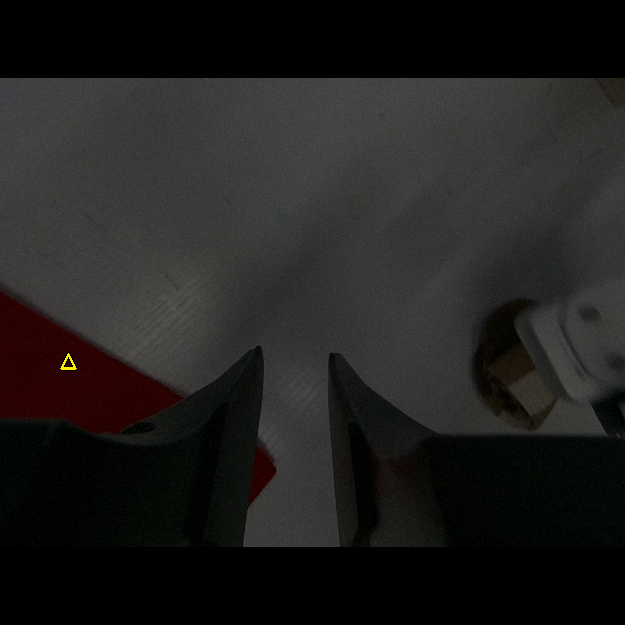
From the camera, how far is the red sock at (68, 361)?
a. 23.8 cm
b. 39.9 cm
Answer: a.
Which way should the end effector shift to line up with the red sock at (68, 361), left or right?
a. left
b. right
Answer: a.
